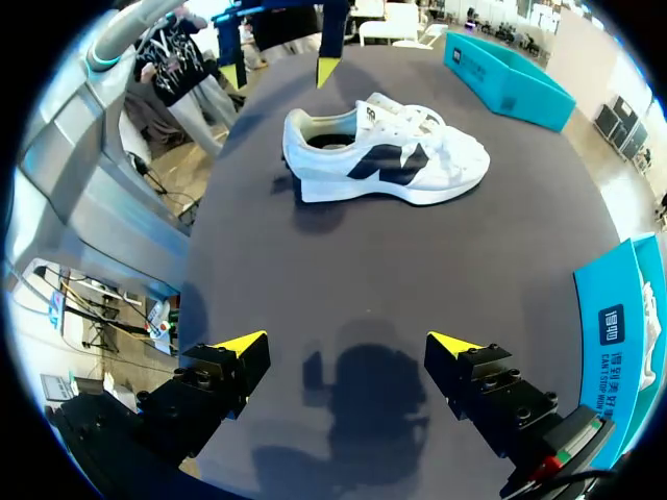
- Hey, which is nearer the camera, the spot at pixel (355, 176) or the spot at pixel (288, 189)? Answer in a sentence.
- Out of the spot at pixel (355, 176) and the spot at pixel (288, 189), closest to the camera is the spot at pixel (355, 176).
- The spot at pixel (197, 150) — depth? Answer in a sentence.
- In this image, the depth of the spot at pixel (197, 150) is roughly 1.660 m.
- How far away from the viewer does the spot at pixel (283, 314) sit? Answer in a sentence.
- Measured from the camera, the spot at pixel (283, 314) is 0.250 m away.
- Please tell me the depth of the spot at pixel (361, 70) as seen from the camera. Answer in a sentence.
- In this image, the depth of the spot at pixel (361, 70) is roughly 0.471 m.
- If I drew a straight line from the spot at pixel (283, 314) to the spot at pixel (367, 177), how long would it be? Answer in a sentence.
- As the crow flies, the spot at pixel (283, 314) to the spot at pixel (367, 177) is 0.194 m.
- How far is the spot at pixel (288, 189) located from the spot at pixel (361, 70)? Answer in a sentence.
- The direct distance between the spot at pixel (288, 189) and the spot at pixel (361, 70) works out to 0.487 m.
